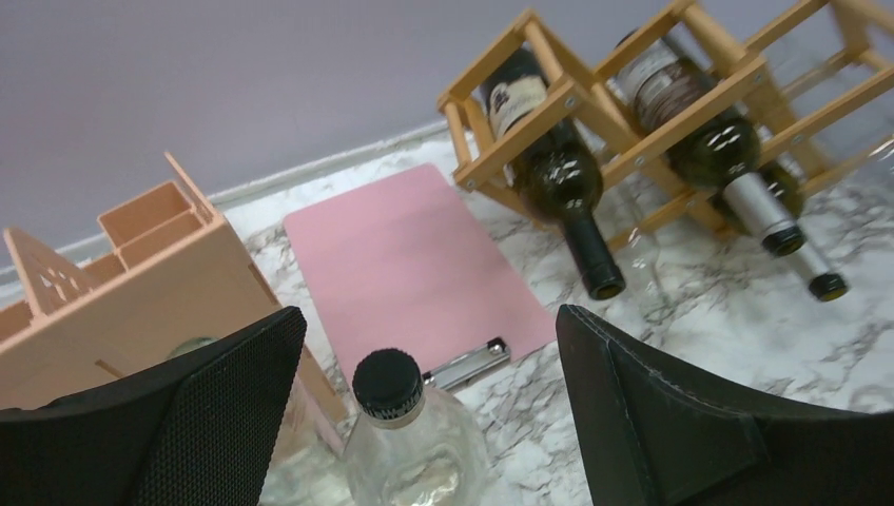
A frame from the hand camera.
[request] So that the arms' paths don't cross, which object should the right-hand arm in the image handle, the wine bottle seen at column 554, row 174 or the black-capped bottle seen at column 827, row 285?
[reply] the black-capped bottle
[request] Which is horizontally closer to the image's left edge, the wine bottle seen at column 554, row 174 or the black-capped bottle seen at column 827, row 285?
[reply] the wine bottle
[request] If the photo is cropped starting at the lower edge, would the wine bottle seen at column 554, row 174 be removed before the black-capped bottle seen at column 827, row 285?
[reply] no
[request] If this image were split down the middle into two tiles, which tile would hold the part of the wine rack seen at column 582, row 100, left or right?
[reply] right
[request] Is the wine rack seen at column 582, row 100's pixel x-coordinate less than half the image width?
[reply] no
